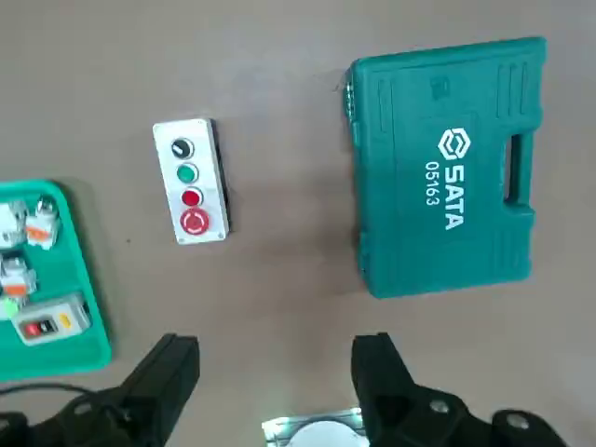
Q1. which one is shorter in length in real life, the green SATA case at (443, 120) or the red emergency stop button at (196, 218)? Format: JSON
A1. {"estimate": "red emergency stop button"}

Q2. To bring the green tray at (60, 267) to the red emergency stop button at (196, 218), is the motion to the right or to the left in the image? Format: JSON
A2. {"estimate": "right"}

Q3. Seen in the photo, is the green SATA case at (443, 120) positioned left or right of the red emergency stop button at (196, 218)? Format: JSON
A3. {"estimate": "right"}

